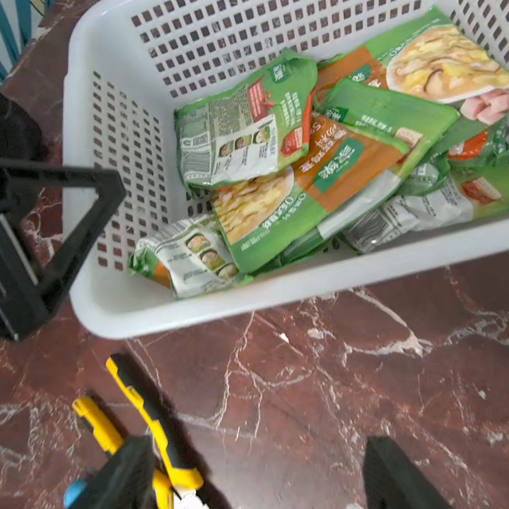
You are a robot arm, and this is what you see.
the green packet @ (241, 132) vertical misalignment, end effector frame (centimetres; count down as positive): -3.5
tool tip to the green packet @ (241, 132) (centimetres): 27.7
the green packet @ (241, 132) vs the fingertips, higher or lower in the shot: higher
